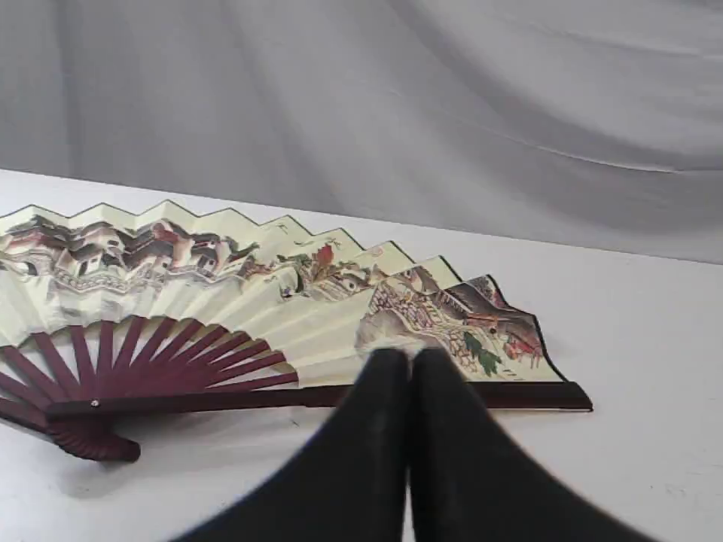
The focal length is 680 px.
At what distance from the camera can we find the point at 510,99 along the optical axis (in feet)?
4.321

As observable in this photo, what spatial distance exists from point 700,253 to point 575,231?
0.851 ft

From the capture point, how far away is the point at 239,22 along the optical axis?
1.300m

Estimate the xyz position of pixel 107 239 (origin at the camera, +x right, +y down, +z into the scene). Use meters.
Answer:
(-0.209, -0.027, 0.585)

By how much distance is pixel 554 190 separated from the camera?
1389mm

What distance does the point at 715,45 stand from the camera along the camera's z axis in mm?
1214

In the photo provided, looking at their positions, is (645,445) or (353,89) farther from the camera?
(353,89)

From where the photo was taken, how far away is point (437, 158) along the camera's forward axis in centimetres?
139.1

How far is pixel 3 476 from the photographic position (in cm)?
36.9

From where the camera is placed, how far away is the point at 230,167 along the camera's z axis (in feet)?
4.706

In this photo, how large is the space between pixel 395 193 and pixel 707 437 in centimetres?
104.8

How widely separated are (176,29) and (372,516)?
1385mm

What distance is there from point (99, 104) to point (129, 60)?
11.7cm

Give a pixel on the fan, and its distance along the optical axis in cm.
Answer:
[221, 300], 51.7 cm

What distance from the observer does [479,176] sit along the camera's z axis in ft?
4.585

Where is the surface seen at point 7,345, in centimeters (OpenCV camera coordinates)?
(-22.5, 4.7, 46.1)

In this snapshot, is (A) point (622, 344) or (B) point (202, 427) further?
(A) point (622, 344)

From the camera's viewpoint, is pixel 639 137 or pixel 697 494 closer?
pixel 697 494
